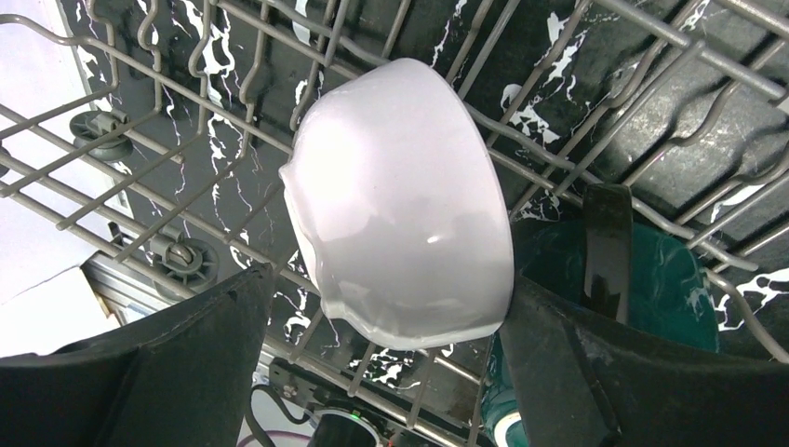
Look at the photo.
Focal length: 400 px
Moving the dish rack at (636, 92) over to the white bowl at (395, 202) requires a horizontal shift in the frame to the left.
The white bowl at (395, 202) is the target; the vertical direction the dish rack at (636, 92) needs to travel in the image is down.
